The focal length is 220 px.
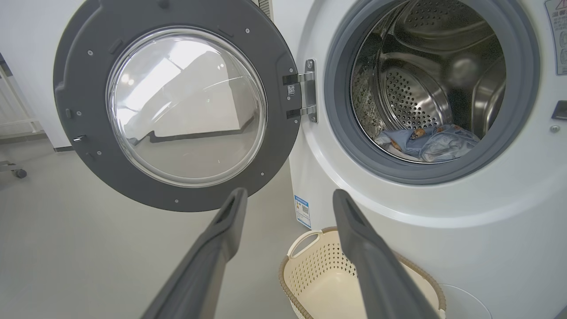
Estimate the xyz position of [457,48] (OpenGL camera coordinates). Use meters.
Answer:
(0.427, 0.269, -0.516)

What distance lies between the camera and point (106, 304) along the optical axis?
1.747ft

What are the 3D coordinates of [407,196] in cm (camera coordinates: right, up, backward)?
(23.5, -7.3, -41.0)

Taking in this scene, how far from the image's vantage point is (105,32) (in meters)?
0.327

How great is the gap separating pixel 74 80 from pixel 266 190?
716mm

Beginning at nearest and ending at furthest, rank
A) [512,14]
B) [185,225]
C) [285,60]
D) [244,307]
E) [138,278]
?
[512,14] → [285,60] → [244,307] → [138,278] → [185,225]

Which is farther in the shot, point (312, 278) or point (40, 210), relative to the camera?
point (40, 210)

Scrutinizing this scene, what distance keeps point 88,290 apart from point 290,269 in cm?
57.4

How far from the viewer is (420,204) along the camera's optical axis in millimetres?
394

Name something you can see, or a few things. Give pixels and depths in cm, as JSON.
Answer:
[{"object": "steel drum", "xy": [412, 98], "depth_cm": 62.6}]

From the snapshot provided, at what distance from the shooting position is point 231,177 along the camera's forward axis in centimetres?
48.2

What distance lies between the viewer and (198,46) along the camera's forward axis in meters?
0.360

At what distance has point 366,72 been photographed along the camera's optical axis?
62.9 centimetres

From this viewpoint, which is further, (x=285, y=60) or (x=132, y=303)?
(x=132, y=303)

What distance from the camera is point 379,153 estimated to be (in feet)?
1.596

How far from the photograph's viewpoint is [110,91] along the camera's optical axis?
35.2cm

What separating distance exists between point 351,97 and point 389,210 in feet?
0.841

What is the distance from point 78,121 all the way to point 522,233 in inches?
27.05
